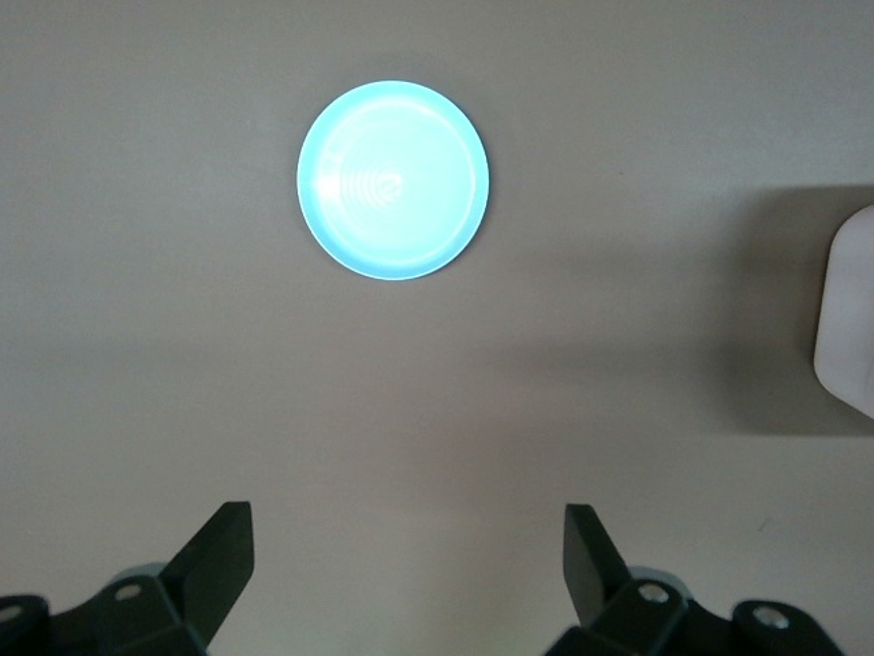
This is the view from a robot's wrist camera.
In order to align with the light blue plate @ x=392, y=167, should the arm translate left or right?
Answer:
left
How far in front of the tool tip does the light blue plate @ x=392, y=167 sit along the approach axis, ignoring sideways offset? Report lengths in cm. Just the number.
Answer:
37.2
